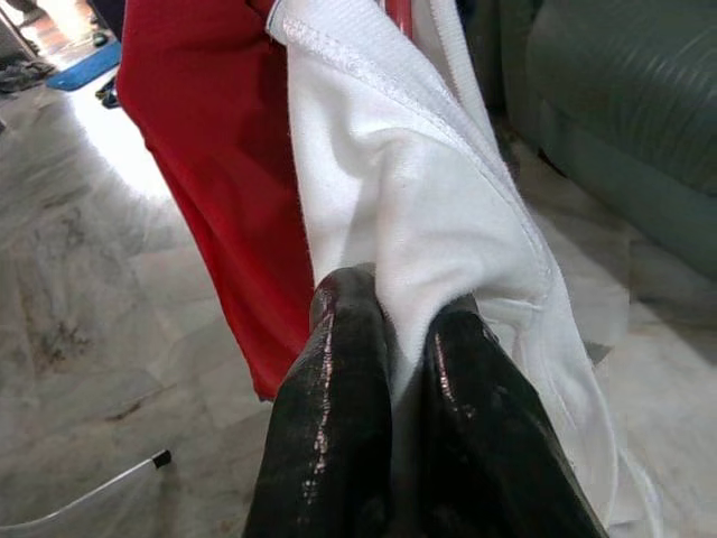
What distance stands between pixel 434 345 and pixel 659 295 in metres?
0.972

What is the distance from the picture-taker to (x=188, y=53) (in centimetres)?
37.0

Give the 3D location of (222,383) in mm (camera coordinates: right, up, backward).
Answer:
(-287, -240, -939)

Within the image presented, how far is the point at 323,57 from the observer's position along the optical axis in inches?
3.67

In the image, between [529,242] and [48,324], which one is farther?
[48,324]

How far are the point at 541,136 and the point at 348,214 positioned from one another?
102.2cm

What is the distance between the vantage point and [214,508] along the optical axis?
2.593ft

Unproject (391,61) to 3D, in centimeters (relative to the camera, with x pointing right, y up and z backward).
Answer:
(0.6, 4.3, -9.3)

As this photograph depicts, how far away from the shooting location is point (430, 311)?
0.069 m

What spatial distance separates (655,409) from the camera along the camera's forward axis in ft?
2.423

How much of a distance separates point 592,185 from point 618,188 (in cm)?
7.1

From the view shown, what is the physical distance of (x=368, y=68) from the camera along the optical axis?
91 mm

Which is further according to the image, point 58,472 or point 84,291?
point 84,291

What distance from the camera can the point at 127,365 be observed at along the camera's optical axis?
102.4cm

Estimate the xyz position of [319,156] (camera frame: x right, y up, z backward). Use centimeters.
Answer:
(-0.9, 2.5, -10.3)

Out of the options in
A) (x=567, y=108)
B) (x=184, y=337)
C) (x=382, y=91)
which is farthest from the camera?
(x=184, y=337)

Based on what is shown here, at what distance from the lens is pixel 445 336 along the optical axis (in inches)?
2.57

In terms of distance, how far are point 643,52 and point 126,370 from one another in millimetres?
1158

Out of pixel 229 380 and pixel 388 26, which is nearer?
pixel 388 26

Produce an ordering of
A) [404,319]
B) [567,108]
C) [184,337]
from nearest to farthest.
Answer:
[404,319] → [567,108] → [184,337]

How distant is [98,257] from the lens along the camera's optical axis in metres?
1.318

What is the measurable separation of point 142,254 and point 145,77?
1.049 m

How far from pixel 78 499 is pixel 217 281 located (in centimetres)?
71.9
